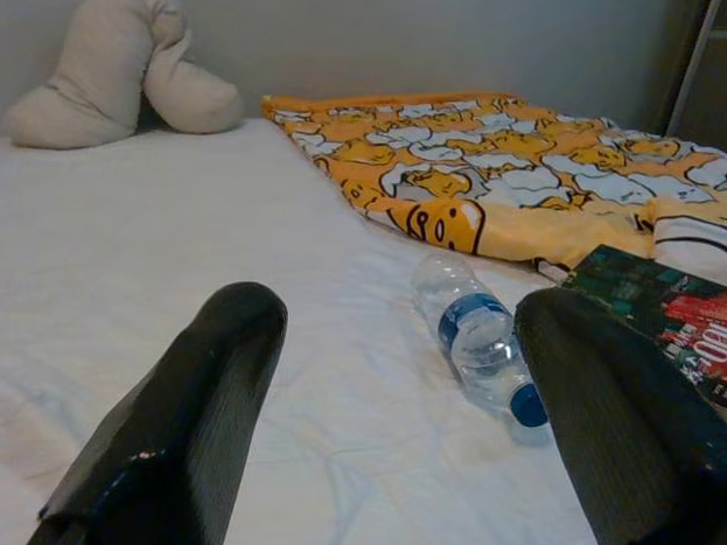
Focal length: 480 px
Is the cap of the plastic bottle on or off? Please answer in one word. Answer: On
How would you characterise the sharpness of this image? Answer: The image is somewhat soft and grainy, although the main objects remain recognisable.
I'd like the distance from the camera to point column 591, row 397. Answer: 0.077 metres
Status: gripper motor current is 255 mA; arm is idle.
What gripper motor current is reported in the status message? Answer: The reported gripper motor current is 255 mA.
Point column 49, row 109 closer than point column 210, row 340? Return a boolean. Answer: false
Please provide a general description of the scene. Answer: A white sheet covers a broad, flat surface on which a clear plastic bottle lies near a dark book-like item with red and white markings. Behind them are an orange and white fabric printed with cartoon faces and a beige, stuffed-looking object. Two dark gripper fingers extend into view from the bottom of the image.
Tell me the distance from the viewpoint to the bottle at column 476, row 341. Answer: 0.378 metres
